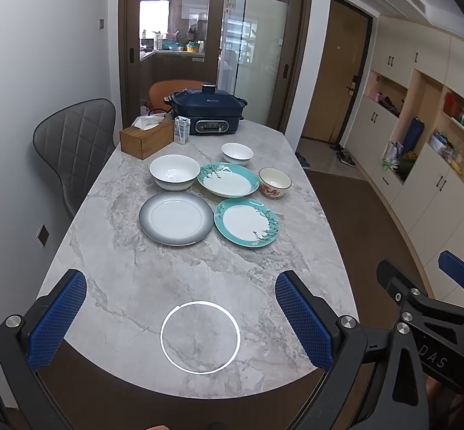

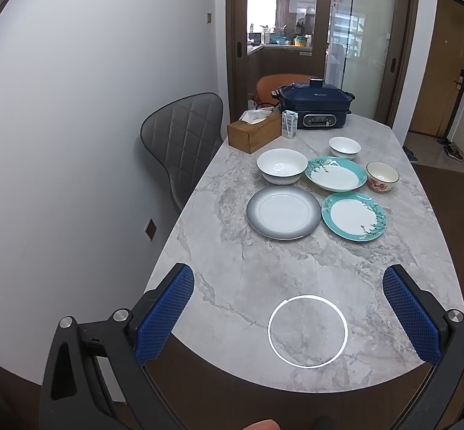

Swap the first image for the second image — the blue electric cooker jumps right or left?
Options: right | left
right
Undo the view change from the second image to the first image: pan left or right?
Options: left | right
left
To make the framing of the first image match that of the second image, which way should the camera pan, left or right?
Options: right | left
left
